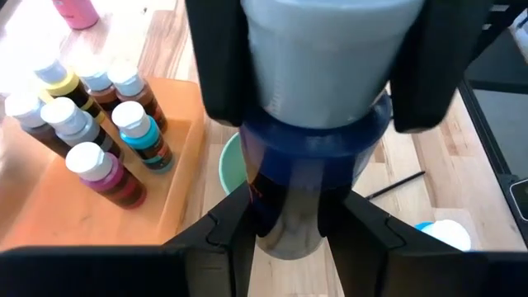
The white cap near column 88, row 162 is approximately 33 millimeters in width.
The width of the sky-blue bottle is 31 millimeters.
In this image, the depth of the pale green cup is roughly 230 millimeters.
